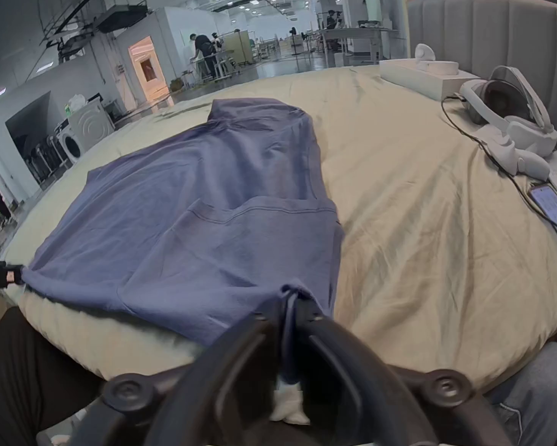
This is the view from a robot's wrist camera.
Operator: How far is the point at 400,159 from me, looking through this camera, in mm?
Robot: 261 mm.
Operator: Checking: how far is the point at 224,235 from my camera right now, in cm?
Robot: 21.0 cm.
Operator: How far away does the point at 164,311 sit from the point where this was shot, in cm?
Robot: 15.2 cm.
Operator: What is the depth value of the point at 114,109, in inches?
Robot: 208.0 in.
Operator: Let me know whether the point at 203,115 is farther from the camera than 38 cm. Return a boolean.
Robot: True
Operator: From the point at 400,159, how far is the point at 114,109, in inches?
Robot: 333.0 in.
